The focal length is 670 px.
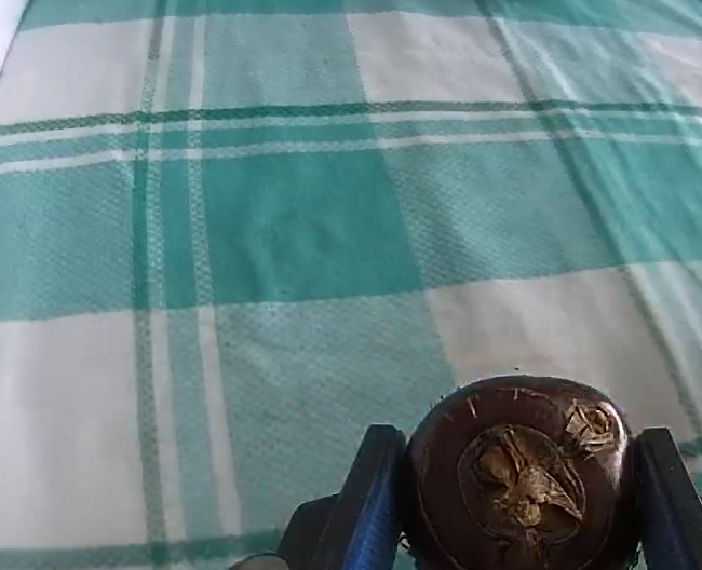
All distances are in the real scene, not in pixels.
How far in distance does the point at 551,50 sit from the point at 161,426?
10.67 inches

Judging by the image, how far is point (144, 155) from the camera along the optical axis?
0.835ft

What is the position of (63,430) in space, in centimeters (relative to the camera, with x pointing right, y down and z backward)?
(-9.0, 4.3, -18.8)

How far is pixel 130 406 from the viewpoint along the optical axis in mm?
195

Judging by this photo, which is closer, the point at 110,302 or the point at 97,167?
the point at 110,302

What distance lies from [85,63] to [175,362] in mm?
164

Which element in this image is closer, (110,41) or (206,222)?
(206,222)

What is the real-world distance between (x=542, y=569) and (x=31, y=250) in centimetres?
20.3

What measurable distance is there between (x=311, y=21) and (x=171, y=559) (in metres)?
0.26

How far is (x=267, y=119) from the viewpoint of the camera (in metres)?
0.27

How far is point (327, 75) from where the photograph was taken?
29.4 centimetres

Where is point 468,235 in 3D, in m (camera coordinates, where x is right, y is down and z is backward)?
(0.043, -0.018, -0.245)

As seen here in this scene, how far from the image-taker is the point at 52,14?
0.31m

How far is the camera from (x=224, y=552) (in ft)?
0.57

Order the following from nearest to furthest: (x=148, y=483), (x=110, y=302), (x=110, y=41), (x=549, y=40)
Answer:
(x=148, y=483) < (x=110, y=302) < (x=110, y=41) < (x=549, y=40)

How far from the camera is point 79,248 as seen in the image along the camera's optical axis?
0.741 ft

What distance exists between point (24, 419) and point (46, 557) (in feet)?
0.14

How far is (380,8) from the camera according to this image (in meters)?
0.33

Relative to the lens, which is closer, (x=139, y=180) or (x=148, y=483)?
(x=148, y=483)

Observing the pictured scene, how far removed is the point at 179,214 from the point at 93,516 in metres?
0.11

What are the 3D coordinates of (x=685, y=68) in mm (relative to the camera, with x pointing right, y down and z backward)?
(191, -129, -340)

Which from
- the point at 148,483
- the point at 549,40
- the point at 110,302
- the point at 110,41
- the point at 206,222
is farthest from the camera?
the point at 549,40

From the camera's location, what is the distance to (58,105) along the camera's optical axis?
0.875 feet
